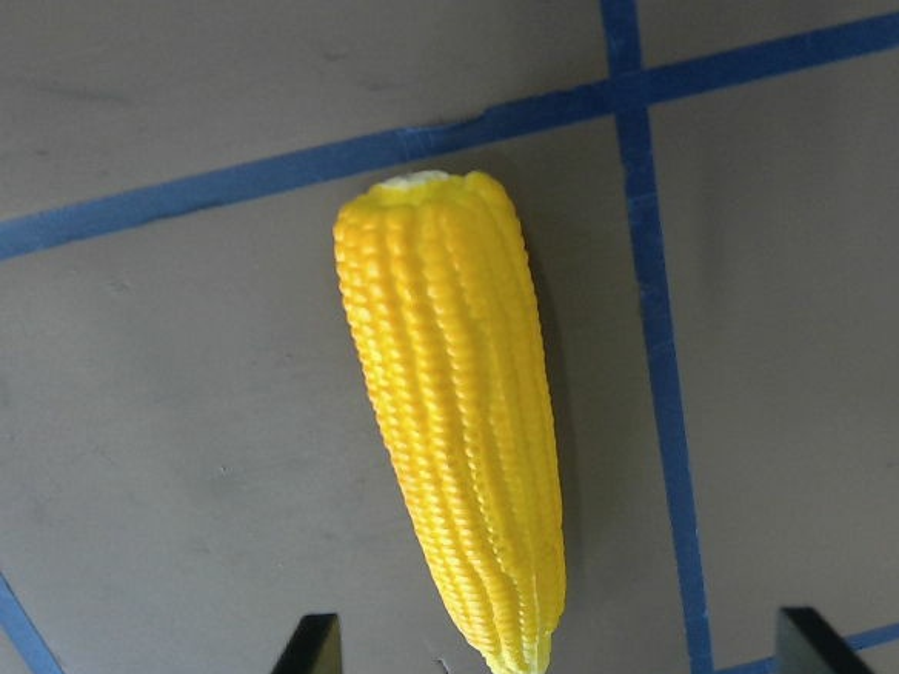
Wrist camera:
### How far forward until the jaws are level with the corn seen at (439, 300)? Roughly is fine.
The approach-axis offset between the TCP and the corn seen at (439, 300) is 1 inch.

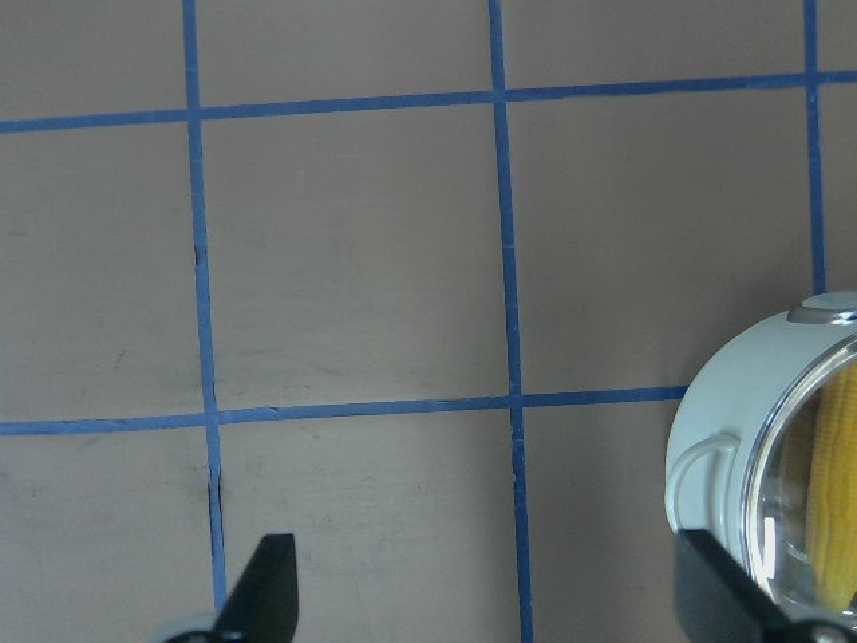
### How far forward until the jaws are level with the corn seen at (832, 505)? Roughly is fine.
The approach-axis offset between the TCP and the corn seen at (832, 505) is 10 inches.

